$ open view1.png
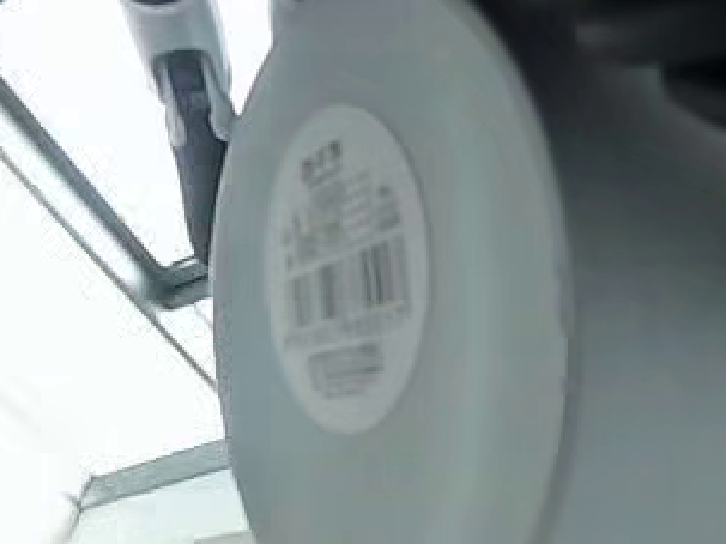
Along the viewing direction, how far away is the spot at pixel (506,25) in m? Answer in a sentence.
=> Along the camera's viewing axis, the spot at pixel (506,25) is 0.072 m out.
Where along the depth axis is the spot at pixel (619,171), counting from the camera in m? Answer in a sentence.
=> The photo places the spot at pixel (619,171) at a depth of 0.069 m.
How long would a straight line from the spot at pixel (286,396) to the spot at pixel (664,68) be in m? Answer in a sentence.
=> A string stretched from the spot at pixel (286,396) to the spot at pixel (664,68) would measure 0.064 m.
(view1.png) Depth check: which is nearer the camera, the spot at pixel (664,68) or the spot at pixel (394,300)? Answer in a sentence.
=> For the spot at pixel (664,68) versus the spot at pixel (394,300), closer to the camera is the spot at pixel (664,68).
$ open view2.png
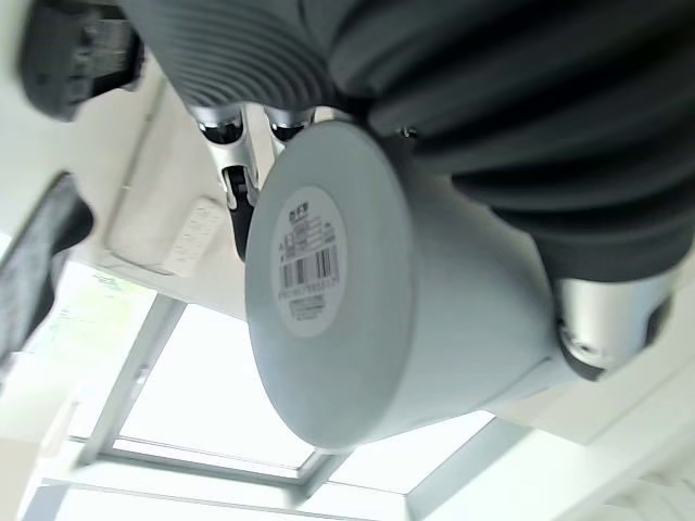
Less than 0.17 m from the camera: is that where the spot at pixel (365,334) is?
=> Yes
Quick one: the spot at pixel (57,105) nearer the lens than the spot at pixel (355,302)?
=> No
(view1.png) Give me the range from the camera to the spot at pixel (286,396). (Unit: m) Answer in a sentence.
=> Along the camera's viewing axis, the spot at pixel (286,396) is 0.102 m out.
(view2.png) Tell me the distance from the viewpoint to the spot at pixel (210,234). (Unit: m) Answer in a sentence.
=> Along the camera's viewing axis, the spot at pixel (210,234) is 0.855 m out.
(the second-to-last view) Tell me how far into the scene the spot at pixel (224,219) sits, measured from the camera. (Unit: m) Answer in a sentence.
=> In camera coordinates, the spot at pixel (224,219) has a depth of 0.117 m.
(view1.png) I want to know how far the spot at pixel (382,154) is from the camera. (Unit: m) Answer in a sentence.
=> The spot at pixel (382,154) is at a depth of 0.085 m.
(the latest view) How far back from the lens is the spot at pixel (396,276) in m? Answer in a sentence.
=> In camera coordinates, the spot at pixel (396,276) has a depth of 0.066 m.
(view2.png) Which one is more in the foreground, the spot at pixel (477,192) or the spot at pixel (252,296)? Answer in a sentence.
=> Of the spot at pixel (252,296) and the spot at pixel (477,192), the one nearer the lens is the spot at pixel (477,192).
